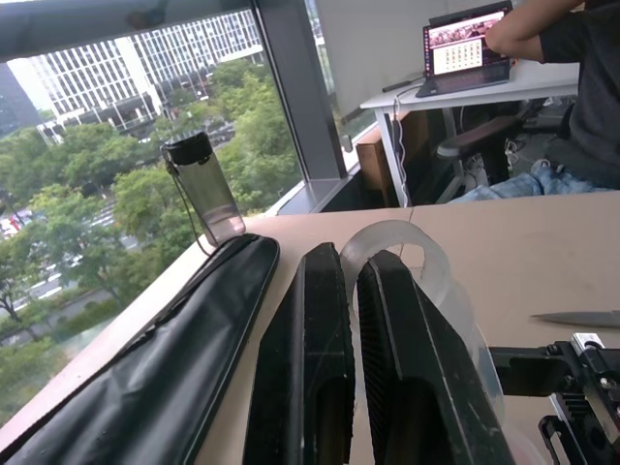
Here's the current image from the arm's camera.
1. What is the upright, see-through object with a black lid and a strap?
It is a drinking bottle.
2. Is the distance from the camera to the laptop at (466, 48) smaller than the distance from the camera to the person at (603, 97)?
No.
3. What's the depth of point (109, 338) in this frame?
0.487 m.
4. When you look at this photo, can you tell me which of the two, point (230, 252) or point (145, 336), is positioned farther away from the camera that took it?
Point (230, 252).
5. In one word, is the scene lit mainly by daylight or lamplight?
Daylight
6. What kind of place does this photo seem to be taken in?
An office beside large windows
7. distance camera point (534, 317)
0.352 m.
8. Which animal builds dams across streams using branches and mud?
The beaver
